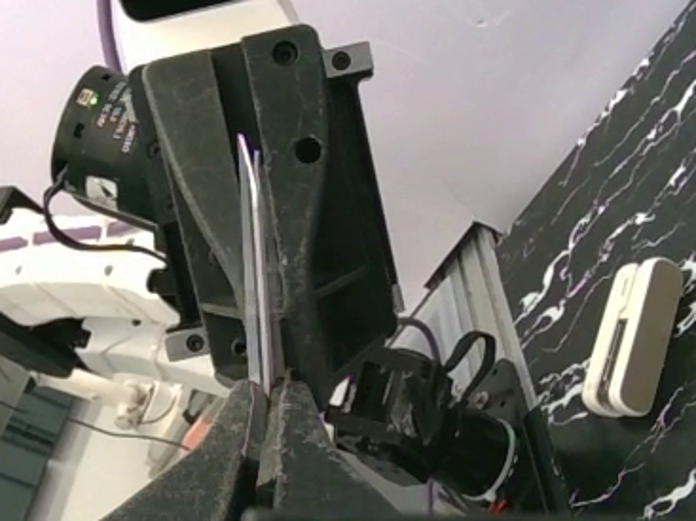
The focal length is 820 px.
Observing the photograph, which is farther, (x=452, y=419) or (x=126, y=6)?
(x=452, y=419)

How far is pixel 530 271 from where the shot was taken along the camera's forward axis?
2.407 feet

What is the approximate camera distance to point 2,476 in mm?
2573

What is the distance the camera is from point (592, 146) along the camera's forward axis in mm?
734

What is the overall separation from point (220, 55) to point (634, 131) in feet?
1.679

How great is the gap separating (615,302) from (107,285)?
1.065 feet

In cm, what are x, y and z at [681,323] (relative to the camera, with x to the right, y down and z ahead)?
(21.0, 4.0, 52.7)

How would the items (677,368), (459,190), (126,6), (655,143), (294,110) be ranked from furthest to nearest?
(459,190)
(655,143)
(677,368)
(126,6)
(294,110)

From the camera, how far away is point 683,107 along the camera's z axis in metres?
0.636

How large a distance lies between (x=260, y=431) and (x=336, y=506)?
30 mm

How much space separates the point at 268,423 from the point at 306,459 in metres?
0.017

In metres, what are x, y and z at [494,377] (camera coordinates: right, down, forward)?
(0.121, 0.099, 0.689)

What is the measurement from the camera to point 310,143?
0.238m

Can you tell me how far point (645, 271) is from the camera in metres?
0.535

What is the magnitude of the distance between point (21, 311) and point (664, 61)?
0.538 m

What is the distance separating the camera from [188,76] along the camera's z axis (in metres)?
0.243

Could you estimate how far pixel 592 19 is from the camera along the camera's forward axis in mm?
752

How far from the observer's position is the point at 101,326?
1.833 feet

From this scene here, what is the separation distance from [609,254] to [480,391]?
158 millimetres

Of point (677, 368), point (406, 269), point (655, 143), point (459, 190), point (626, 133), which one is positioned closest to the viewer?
point (677, 368)

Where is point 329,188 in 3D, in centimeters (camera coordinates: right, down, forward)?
(-0.6, -2.2, 25.1)

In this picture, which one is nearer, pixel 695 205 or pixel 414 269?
pixel 695 205
